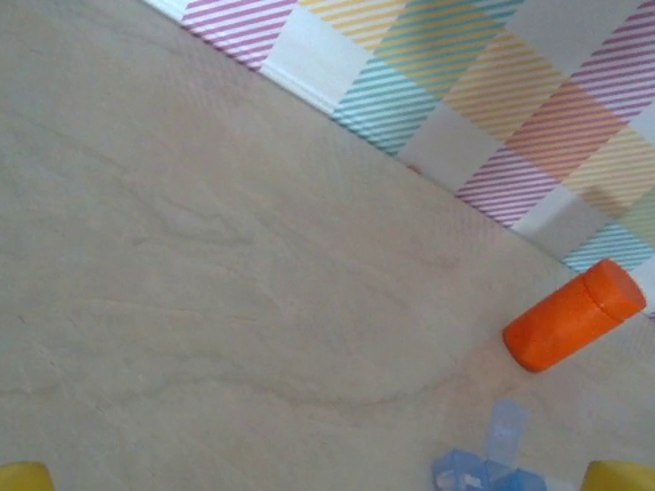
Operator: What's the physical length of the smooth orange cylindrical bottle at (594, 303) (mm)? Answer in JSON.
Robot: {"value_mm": 113}
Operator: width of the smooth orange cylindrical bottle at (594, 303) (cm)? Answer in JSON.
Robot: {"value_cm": 5.0}
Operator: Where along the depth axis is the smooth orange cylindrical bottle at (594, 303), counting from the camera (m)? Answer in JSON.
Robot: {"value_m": 0.419}
